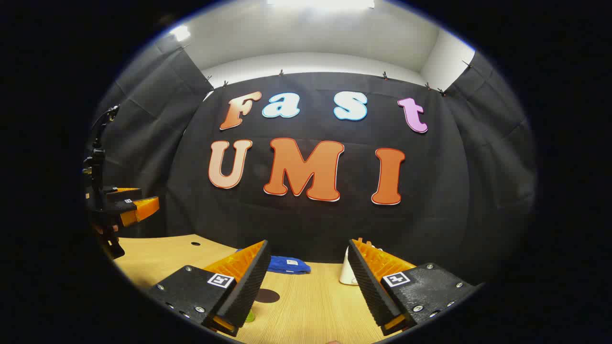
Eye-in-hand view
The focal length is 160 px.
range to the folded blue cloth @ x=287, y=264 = 19.6 in
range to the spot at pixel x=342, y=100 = 27.8 in
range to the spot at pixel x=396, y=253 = 19.7 in
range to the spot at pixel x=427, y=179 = 21.4 in
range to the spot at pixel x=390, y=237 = 20.6 in
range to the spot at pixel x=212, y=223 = 24.4 in
